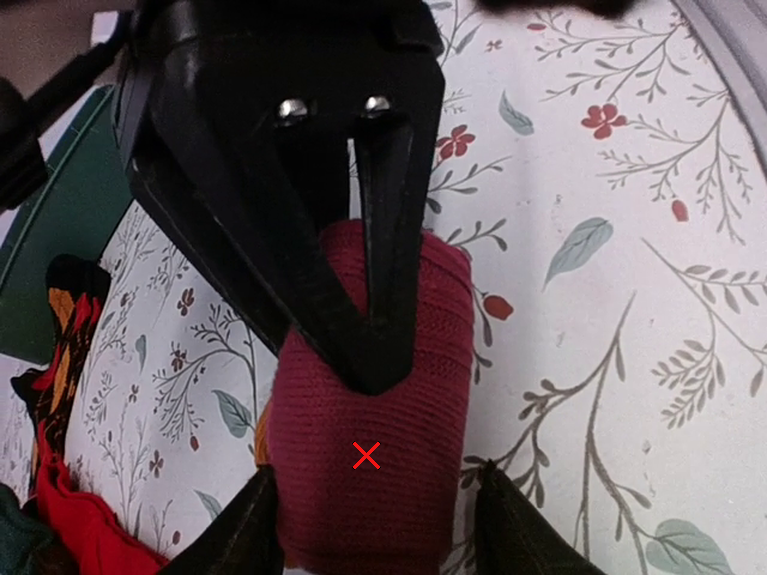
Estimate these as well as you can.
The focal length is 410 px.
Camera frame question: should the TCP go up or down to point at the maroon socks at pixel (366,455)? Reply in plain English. Move the hand up.
